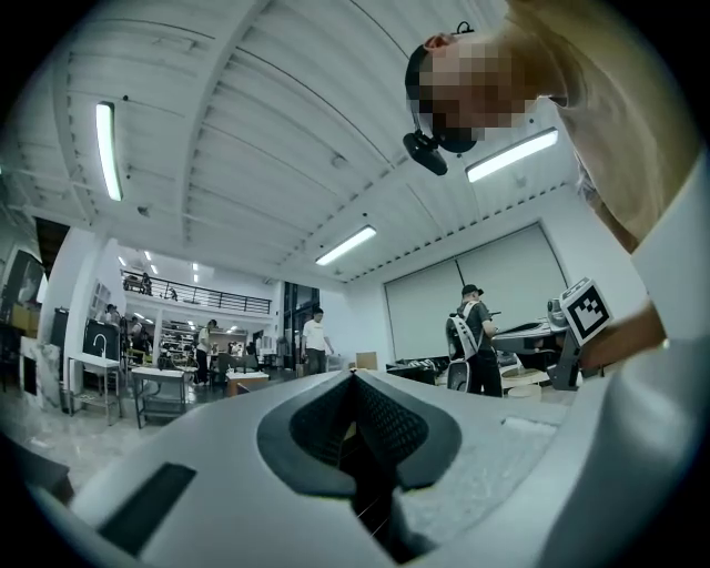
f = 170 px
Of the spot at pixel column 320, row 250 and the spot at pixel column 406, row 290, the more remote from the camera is the spot at pixel column 406, row 290.
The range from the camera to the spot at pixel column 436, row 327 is 10.3 feet.
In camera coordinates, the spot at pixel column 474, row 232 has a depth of 8.8 feet.
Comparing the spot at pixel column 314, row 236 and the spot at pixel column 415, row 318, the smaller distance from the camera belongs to the spot at pixel column 314, row 236.
